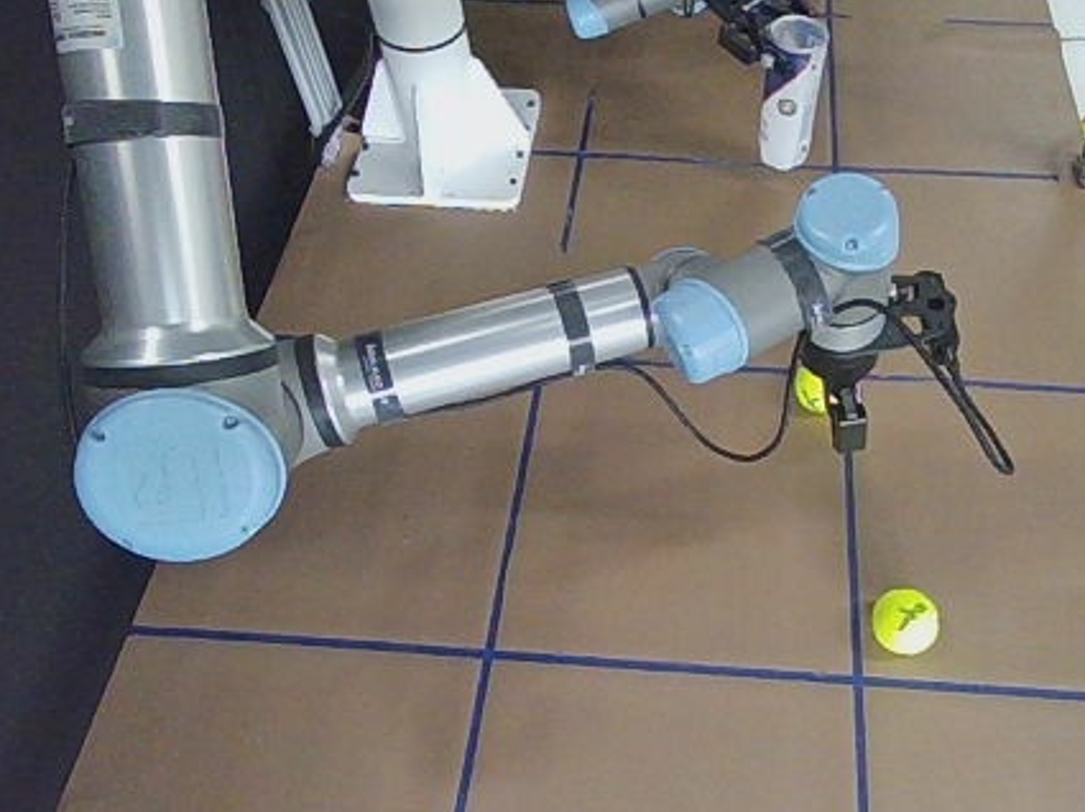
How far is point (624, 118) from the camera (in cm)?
152.9
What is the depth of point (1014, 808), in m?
0.934
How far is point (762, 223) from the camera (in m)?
1.396
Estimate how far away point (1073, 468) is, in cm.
115.4
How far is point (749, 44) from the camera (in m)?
1.260
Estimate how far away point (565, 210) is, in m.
1.404
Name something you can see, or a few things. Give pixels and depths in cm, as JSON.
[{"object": "white pedestal column with base", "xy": [437, 131], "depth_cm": 137.2}]
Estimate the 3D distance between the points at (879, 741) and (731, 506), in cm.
30.6
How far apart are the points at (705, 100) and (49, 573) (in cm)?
113.3
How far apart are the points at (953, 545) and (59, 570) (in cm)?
101.3
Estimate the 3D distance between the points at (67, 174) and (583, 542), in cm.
67.4
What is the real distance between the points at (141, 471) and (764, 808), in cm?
65.9
